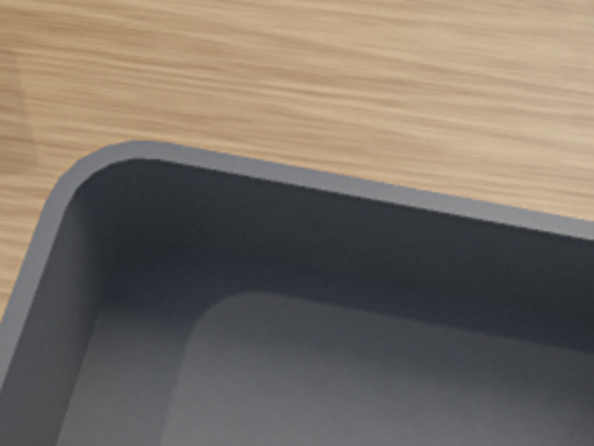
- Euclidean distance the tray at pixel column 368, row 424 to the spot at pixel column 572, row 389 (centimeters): 5.7
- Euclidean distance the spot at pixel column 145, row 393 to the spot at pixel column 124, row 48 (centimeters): 11.6
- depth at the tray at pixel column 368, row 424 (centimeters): 21.2
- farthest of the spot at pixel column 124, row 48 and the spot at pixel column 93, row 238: spot at pixel column 124, row 48
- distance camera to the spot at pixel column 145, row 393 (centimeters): 21.7
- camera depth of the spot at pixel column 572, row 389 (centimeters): 21.6
